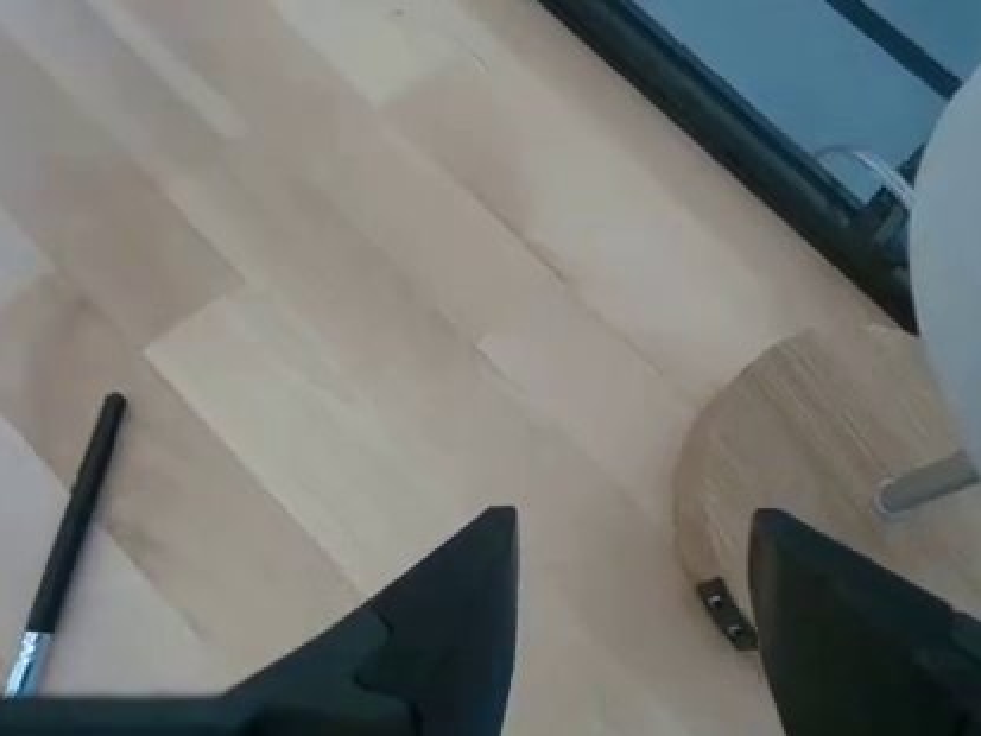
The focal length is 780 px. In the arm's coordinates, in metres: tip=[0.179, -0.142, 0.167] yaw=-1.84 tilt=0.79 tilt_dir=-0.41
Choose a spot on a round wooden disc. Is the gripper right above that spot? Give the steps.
Round wooden disc: pixel (782, 476)
Spot straight below the gripper: (527, 680)
Error right in the picture ≈ 0.084 m
Error up in the picture ≈ 0.067 m
Picture right, in the arm's axes = (cos(yaw), sin(yaw)) = (cos(-1.84), sin(-1.84)) = (-0.266, -0.964)
Picture up, in the arm's axes = (-sin(yaw), cos(yaw)) = (0.964, -0.266)
Move = error right * picture right + error up * picture up = 0.084 * (-0.266, -0.964) + 0.067 * (0.964, -0.266) = (0.042, -0.099) m
New position = tip + move = (0.179, -0.142) + (0.042, -0.099) = (0.221, -0.241) m
Distance to move = sqrt(0.042^2 + (-0.099)^2) = 0.108 m
Lined up (within 0.02 m)? 0.108 >= 0.02, so no
